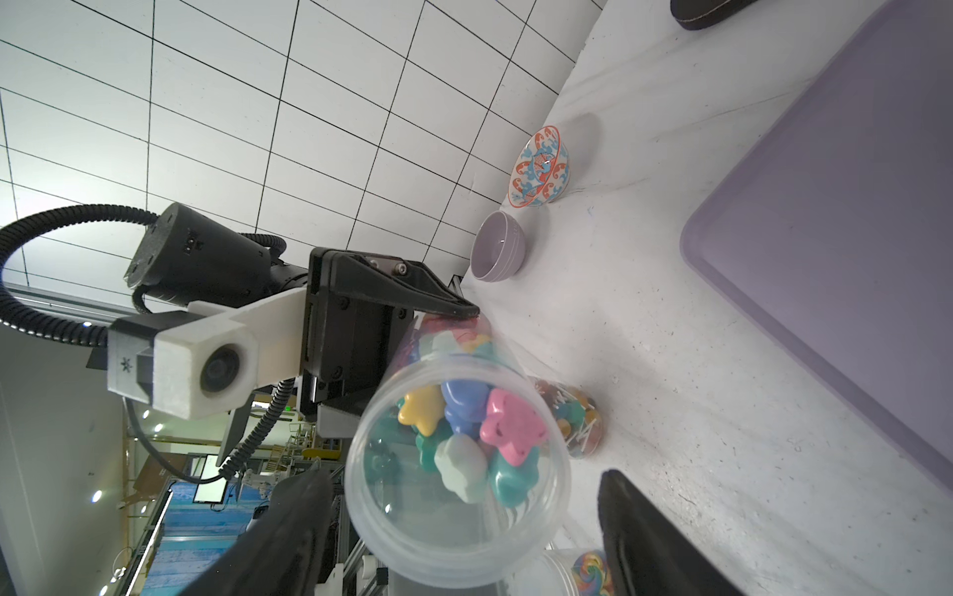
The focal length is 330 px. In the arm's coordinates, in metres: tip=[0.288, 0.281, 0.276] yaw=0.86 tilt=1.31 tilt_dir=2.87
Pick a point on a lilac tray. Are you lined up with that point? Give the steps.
Lilac tray: pixel (819, 237)
Going straight down, the gripper lands at: (524, 493)
Gap right in the image ≈ 0.079 m
Gap up in the image ≈ 0.159 m
Image right, in the arm's axes = (cos(yaw), sin(yaw)) = (cos(0.86), sin(0.86)) = (0.652, 0.758)
Image up, in the arm's axes = (-sin(yaw), cos(yaw)) = (-0.758, 0.652)
Move = gap right × image right + gap up × image up = 0.079 × (0.652, 0.758) + 0.159 × (-0.758, 0.652) = (-0.069, 0.164) m
Target = tip + move = (0.288, 0.281) + (-0.069, 0.164) = (0.219, 0.445) m
Length of the move = √((-0.069)² + 0.164²) = 0.178 m
Lined up (within 0.02 m)? 0.178 ≥ 0.02, so no
